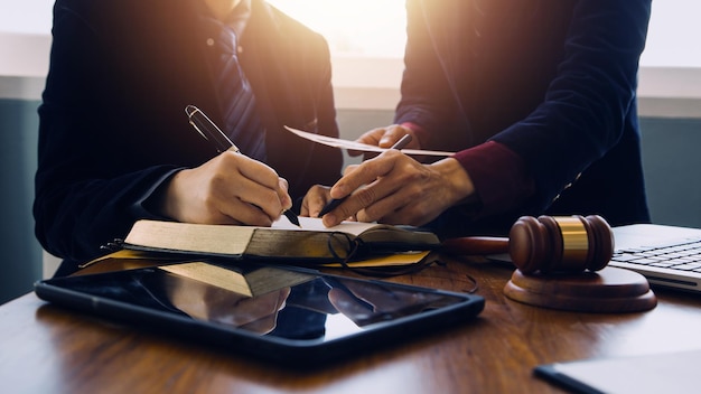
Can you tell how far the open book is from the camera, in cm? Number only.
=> 70.7
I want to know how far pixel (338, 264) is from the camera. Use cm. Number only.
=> 74.0
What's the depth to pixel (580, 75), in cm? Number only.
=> 98.0
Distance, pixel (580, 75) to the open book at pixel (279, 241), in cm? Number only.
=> 42.8
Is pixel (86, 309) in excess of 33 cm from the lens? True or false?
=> True.
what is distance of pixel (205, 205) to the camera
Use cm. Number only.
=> 80.5
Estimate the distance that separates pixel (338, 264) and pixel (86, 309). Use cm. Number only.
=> 21.9
